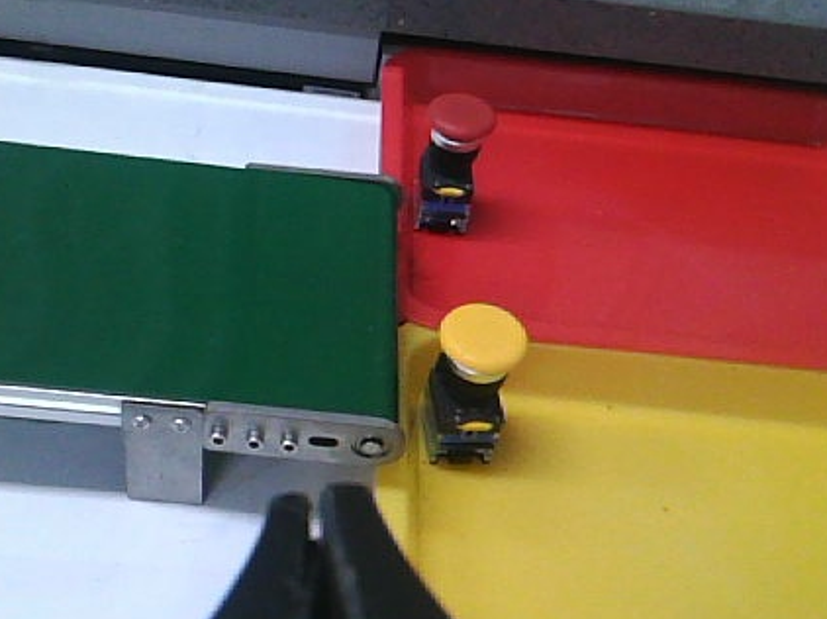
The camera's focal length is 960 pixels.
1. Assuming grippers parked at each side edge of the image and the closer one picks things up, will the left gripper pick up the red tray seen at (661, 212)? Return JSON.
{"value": "no"}
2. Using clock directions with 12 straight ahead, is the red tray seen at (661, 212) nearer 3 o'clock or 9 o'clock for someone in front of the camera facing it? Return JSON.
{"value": "9 o'clock"}
